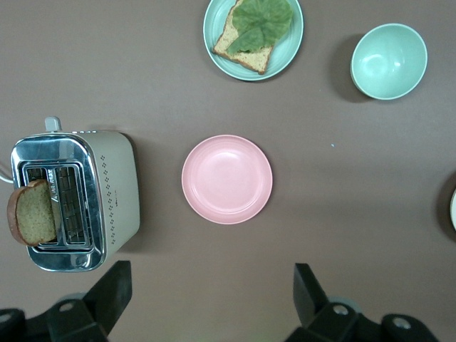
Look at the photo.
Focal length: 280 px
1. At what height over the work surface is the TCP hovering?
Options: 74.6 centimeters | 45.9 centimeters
45.9 centimeters
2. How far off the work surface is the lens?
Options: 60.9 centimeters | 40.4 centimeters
60.9 centimeters
